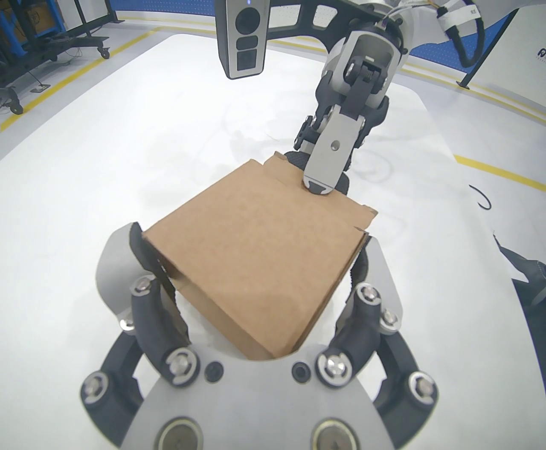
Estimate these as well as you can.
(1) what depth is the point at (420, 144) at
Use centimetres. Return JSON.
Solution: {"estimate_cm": 32.2}
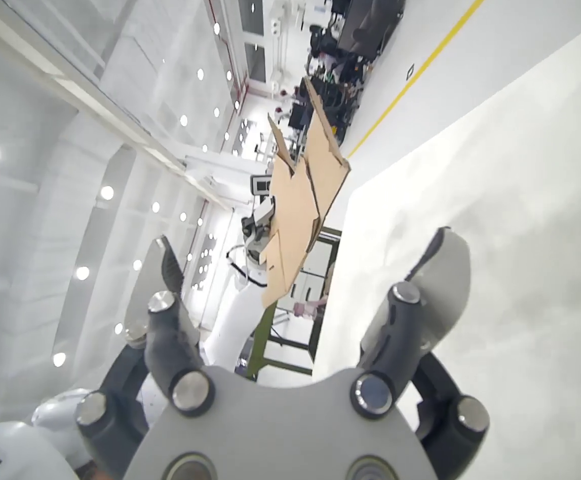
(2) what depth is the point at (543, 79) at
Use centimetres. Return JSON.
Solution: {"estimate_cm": 19.7}
